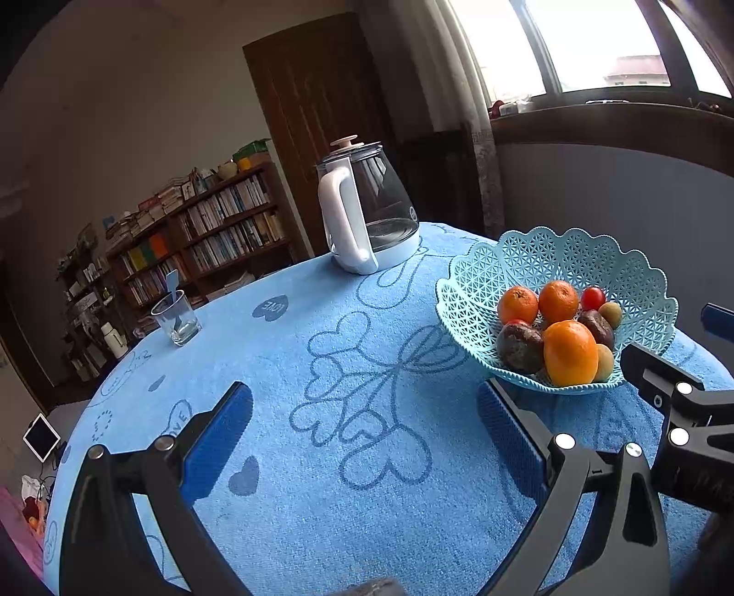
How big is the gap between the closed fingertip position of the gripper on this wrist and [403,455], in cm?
7.9

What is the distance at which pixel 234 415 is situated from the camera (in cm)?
8.6

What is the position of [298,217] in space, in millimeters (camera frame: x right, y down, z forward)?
(-462, -605, 1905)

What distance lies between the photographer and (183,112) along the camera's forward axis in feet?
4.606

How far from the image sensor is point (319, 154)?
1.724 m

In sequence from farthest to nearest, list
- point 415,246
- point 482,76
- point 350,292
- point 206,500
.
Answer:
point 482,76 → point 415,246 → point 350,292 → point 206,500

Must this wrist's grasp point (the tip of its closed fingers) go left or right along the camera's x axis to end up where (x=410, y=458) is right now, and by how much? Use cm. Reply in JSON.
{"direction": "right", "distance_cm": 3.1}

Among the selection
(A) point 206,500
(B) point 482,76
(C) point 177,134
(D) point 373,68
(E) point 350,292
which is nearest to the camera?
(A) point 206,500

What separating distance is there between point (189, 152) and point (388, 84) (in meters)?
1.429

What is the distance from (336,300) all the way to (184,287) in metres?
2.061

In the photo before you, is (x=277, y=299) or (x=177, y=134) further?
(x=177, y=134)

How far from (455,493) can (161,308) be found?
507 millimetres

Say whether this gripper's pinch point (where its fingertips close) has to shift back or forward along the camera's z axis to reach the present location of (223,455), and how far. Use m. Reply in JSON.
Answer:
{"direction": "back", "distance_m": 0.058}

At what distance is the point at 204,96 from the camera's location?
4.555 feet

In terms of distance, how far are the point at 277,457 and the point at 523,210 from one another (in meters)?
1.117

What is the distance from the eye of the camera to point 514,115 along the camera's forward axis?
735mm

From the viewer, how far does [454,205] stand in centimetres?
118.7

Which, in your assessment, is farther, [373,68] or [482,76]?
[373,68]

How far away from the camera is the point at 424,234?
0.487 meters

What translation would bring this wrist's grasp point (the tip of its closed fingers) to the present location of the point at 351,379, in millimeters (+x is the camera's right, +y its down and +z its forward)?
(-11, 33, 110)

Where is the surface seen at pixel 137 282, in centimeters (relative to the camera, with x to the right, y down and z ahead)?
(-189.8, -16.9, 180.5)

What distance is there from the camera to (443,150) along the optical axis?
1080 millimetres

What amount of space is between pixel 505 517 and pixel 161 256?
233.8cm

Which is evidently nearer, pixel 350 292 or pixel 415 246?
pixel 350 292

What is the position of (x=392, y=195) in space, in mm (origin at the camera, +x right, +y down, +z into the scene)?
(43, -160, 401)

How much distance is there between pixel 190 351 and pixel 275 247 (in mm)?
1606

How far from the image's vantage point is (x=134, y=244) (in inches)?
65.47
